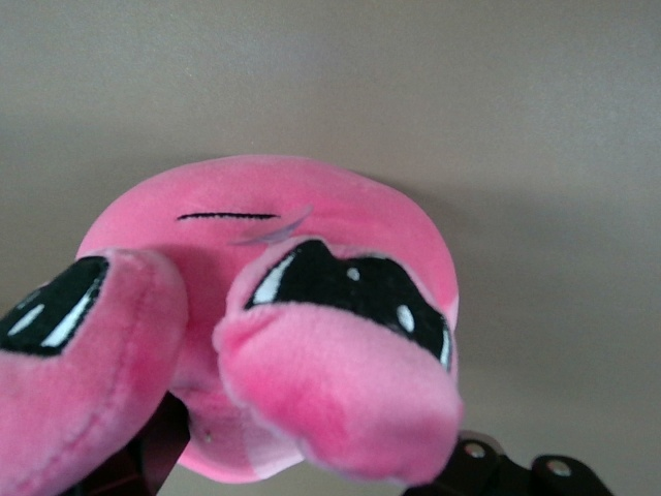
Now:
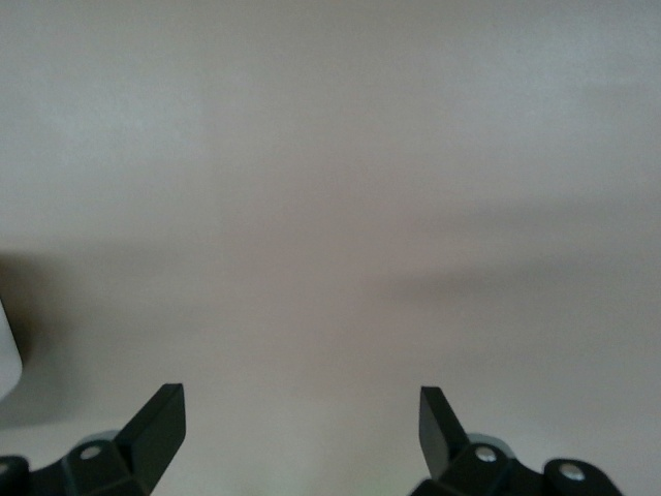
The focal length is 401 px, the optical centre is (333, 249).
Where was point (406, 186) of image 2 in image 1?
[639, 337]
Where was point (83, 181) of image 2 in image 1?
[40, 185]
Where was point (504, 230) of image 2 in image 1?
out of view
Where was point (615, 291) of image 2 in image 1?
out of view
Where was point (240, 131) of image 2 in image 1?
[374, 168]
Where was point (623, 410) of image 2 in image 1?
out of view
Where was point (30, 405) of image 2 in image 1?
out of view
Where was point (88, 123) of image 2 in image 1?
[71, 75]
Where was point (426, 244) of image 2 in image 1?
[629, 434]
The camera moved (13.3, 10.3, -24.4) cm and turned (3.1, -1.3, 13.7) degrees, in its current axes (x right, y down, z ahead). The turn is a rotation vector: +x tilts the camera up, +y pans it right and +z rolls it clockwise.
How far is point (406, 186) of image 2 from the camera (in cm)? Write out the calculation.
In image 1: (639, 337)
Lens distortion: small
Without the rotation = (639, 337) rotated by (-3.1, 1.3, -13.7) degrees = (671, 283)
Disparity in x = 671 − 406 = 265 px
Pixels from centre = 671 − 333 = 338 px
Depth = (focal length × move right − pixels from centre × move ahead) ÷ disparity = (401 × 13.3 − 338 × (-24.4)) ÷ 265 = (5333.3 − (-8247.2)) ÷ 265 = 13580.5 ÷ 265 = 51.2 cm
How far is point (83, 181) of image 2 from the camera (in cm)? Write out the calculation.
In image 1: (40, 185)
Lens distortion: small
Without the rotation = (40, 185) rotated by (-3.1, 1.3, -13.7) degrees = (50, 276)
Disparity in y = 276 − 181 = 95 px
Pixels from centre = 276 − 249 = 27 px
Depth = (focal length × move down − pixels from centre × move ahead) ÷ disparity = (401 × 10.3 − 27 × (-24.4)) ÷ 95 = (4130.3 − (-658.8)) ÷ 95 = 4789.1 ÷ 95 = 50.4 cm
